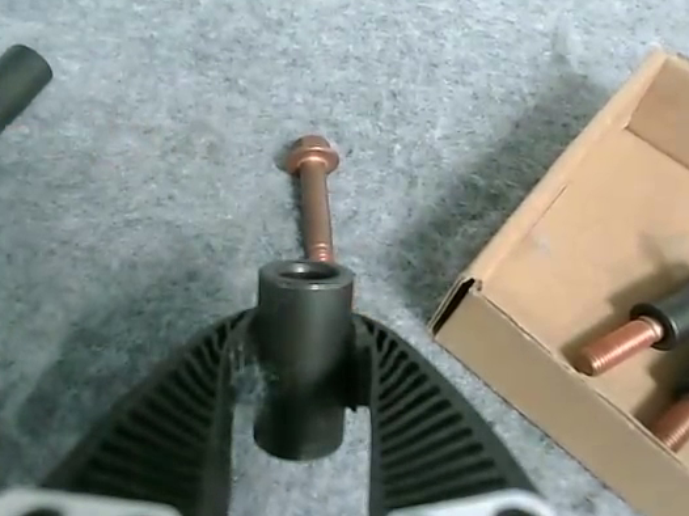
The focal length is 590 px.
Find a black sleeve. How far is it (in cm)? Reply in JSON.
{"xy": [304, 299], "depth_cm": 11.2}
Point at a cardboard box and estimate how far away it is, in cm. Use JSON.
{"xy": [516, 294], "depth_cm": 20.8}
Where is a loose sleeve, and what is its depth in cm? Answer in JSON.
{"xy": [1, 89], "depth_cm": 20.8}
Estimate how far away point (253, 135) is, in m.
0.232
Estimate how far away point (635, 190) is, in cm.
24.5
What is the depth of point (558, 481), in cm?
17.5
